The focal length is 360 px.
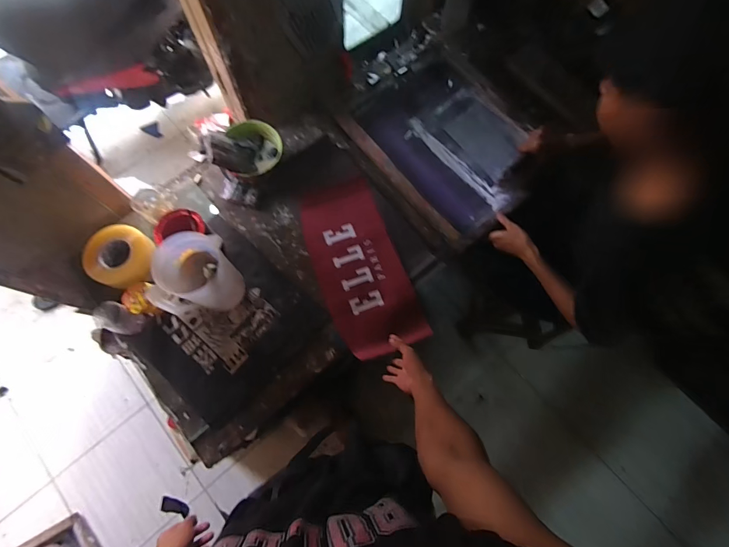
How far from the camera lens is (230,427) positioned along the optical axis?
31.09 inches

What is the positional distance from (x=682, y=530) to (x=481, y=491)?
51.08 inches

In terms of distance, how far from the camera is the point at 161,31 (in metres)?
1.434

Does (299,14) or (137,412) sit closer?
(299,14)

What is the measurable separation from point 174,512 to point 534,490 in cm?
129.6

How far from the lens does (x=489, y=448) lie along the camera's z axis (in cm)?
141.3

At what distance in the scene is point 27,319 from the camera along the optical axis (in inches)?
56.84

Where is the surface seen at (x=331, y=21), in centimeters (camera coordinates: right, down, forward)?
(-8.9, -67.8, 96.1)

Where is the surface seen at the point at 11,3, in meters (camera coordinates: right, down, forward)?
(-1.136, -0.871, 1.149)

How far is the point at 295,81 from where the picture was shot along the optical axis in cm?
103.3

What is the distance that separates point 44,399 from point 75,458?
0.298m

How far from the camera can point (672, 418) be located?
1177 mm

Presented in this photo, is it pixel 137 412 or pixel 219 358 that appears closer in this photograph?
pixel 219 358

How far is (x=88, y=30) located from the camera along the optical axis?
133.1 centimetres

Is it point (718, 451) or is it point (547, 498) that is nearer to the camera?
point (718, 451)

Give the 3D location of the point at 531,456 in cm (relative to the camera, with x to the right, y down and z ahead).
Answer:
(64.3, 70.3, 137.2)

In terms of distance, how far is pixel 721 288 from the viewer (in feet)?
3.509

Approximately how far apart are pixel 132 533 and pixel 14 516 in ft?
1.533

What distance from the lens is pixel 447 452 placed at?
0.435 meters

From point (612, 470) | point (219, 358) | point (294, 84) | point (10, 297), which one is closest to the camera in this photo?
point (219, 358)

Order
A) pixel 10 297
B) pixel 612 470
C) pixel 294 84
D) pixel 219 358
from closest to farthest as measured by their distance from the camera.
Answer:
pixel 219 358, pixel 294 84, pixel 612 470, pixel 10 297

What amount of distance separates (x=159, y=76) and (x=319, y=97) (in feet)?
2.975

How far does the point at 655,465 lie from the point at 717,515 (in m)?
0.180
